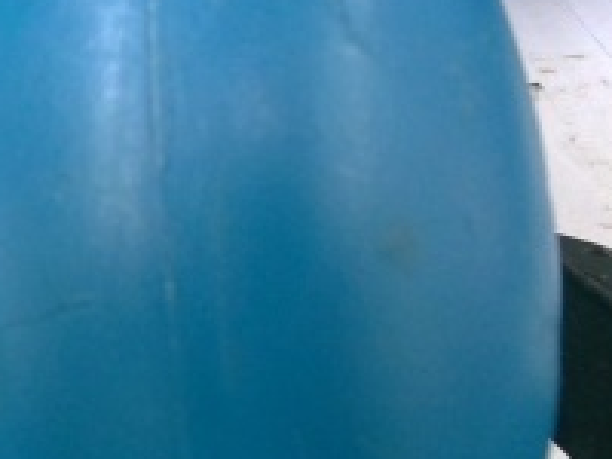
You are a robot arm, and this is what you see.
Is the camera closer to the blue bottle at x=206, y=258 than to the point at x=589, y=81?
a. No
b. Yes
b. Yes
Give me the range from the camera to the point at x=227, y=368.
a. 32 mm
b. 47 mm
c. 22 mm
b. 47 mm
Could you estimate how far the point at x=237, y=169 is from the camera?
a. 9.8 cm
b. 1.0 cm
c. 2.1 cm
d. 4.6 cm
d. 4.6 cm
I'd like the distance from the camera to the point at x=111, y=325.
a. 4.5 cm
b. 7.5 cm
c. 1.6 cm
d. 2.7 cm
a. 4.5 cm
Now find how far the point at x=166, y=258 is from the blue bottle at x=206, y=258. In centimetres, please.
0.3 cm
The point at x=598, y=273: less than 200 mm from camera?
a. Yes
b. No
a. Yes
